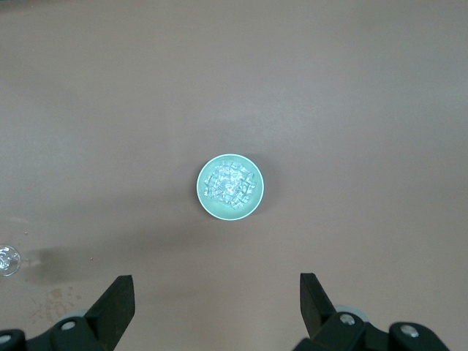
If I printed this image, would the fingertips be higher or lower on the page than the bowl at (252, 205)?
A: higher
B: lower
B
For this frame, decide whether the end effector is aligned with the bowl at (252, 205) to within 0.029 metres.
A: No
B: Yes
A
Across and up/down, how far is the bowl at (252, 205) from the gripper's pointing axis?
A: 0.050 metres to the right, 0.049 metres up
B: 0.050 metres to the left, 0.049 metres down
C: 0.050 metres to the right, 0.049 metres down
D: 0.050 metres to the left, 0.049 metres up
C
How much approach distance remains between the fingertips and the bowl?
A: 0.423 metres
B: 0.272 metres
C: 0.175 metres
A
